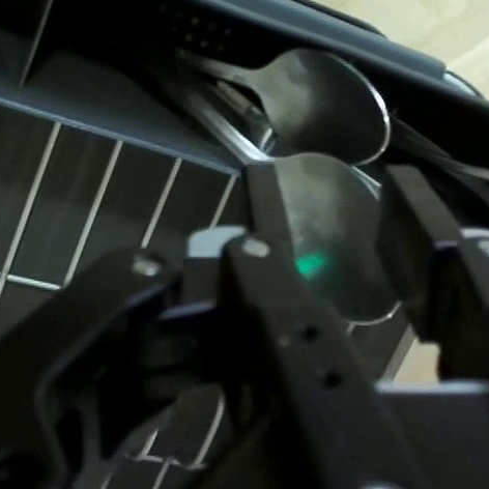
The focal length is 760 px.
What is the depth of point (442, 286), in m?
0.14
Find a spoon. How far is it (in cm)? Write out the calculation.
Pixel: (323, 105)
Endpoints: (276, 138), (295, 49)
Apparent size = √((295 - 276)² + (138 - 49)²) = 91 px
True size ≈ 3.0 cm
Depth = focal length × true size / apparent size = 760 × 3.0 / 91 = 25.1 cm
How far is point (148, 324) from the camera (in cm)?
11.4
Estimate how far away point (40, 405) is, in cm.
9.0
